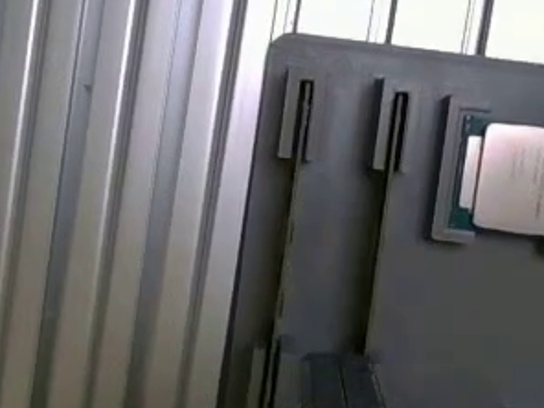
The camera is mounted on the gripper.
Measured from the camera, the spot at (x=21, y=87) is 0.30 m away.
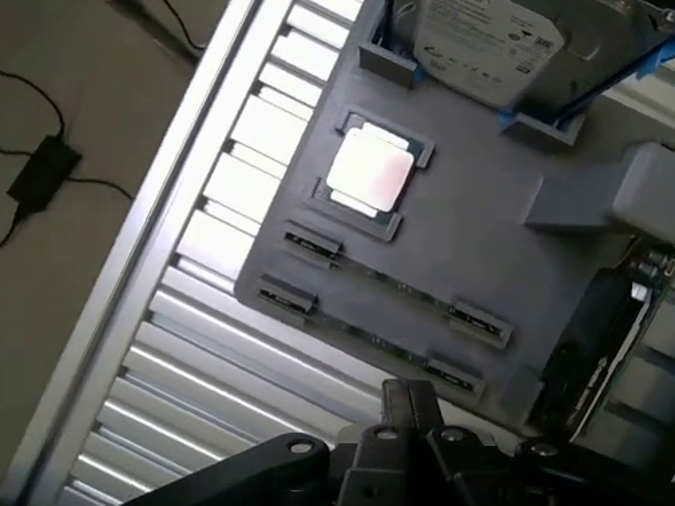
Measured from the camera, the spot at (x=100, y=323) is 0.34 m away.
